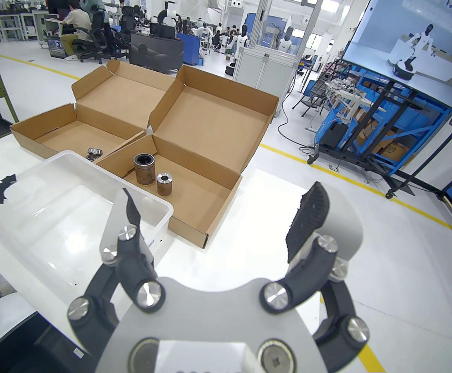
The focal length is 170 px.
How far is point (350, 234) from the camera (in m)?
0.073
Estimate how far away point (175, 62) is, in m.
3.084
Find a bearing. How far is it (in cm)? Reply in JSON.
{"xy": [94, 153], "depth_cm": 47.3}
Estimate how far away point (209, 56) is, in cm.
504.7
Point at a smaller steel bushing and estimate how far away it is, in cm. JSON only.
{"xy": [165, 184], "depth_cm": 41.8}
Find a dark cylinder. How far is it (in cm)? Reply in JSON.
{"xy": [144, 169], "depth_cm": 42.4}
